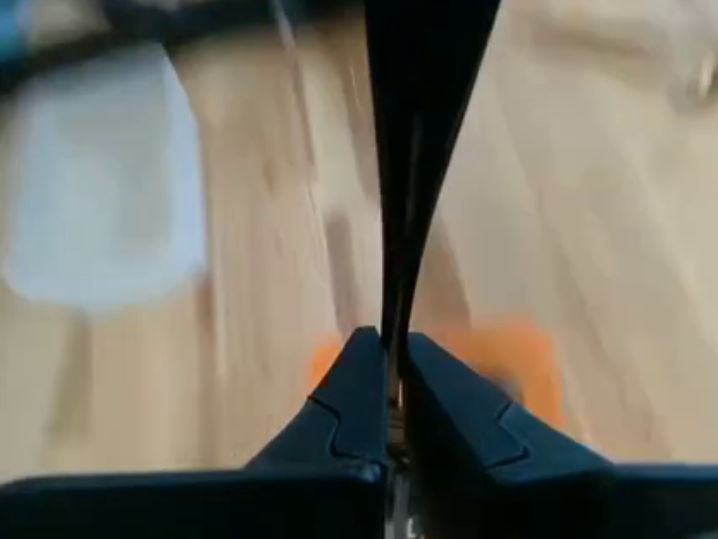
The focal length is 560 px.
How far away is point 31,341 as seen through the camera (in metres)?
0.419

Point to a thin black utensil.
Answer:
[414,136]

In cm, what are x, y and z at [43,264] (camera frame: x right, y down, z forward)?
(-25.6, -0.4, 44.6)

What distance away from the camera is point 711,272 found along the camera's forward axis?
0.347 metres

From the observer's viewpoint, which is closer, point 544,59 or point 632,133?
point 632,133

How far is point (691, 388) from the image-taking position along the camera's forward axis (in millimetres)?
321

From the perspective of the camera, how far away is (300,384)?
365 millimetres

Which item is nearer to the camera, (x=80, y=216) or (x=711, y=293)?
(x=711, y=293)

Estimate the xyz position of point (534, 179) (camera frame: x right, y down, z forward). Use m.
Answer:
(0.125, -0.064, 0.399)

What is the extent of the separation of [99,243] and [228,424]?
7.59 inches

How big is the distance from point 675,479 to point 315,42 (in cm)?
52.4

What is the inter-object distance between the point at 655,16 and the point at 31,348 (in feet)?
1.813

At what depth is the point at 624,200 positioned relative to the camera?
38.0 cm

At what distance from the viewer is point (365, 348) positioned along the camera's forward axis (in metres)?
0.094

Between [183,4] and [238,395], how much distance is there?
37.7 cm

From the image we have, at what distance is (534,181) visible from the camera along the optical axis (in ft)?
1.308

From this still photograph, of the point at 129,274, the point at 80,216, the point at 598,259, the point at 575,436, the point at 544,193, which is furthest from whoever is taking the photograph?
the point at 80,216

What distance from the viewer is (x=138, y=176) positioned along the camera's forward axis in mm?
470
